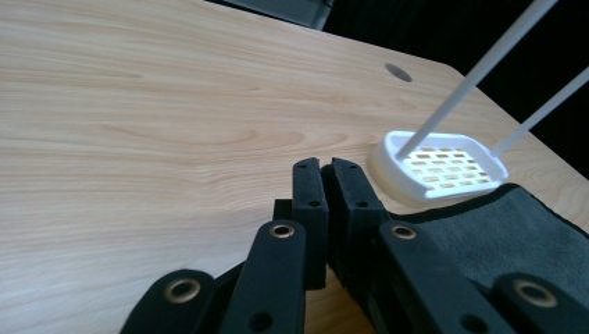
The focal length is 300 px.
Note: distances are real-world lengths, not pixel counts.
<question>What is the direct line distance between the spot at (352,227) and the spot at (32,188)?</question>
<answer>14.9 cm.</answer>
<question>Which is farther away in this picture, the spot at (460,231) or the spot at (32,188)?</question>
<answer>The spot at (460,231).</answer>
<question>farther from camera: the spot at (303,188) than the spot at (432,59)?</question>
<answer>No.</answer>
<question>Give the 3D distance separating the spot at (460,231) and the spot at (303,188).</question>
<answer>19.3 cm.</answer>
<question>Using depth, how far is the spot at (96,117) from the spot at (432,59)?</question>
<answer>149.9 cm.</answer>
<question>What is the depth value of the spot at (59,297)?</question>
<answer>11.5 cm.</answer>
